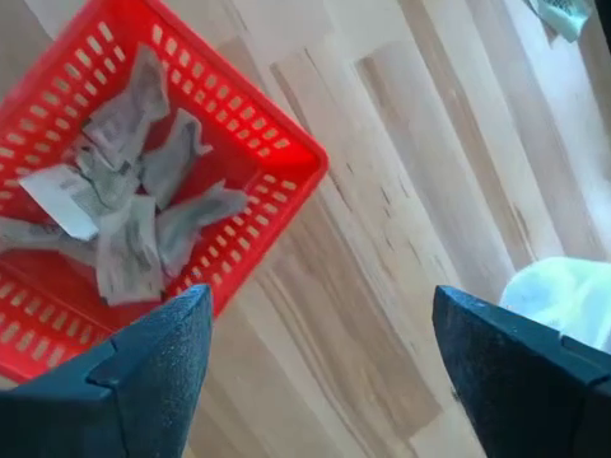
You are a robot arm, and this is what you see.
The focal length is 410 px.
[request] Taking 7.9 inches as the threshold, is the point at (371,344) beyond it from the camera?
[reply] Yes.
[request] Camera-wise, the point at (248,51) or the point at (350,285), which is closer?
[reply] The point at (248,51).
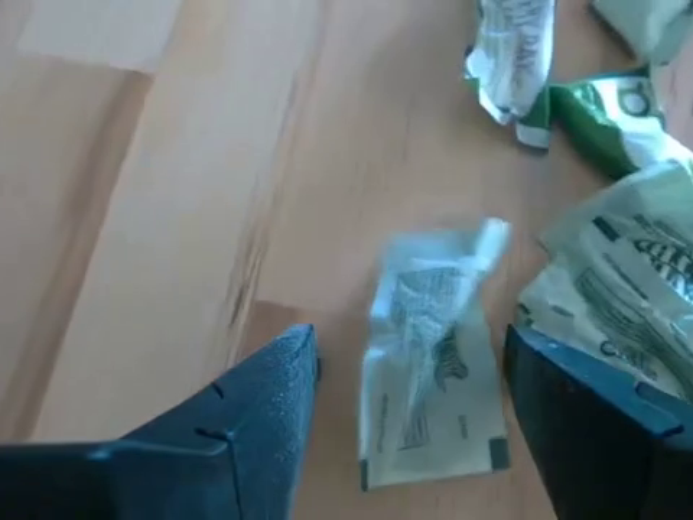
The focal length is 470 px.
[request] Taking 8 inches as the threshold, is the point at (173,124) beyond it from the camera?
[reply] No.
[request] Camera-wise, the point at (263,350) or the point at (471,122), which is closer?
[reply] The point at (263,350).
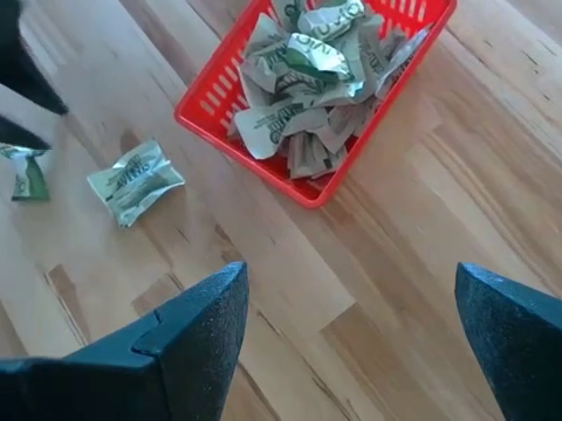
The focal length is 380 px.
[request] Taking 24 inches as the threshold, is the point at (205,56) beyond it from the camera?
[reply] No.
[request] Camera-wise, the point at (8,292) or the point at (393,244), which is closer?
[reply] The point at (393,244).
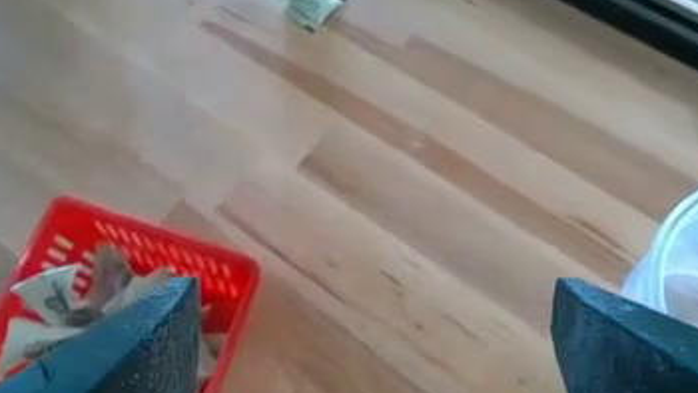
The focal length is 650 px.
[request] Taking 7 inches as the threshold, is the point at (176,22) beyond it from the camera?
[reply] Yes.
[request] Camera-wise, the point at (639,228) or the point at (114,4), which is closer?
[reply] The point at (639,228).
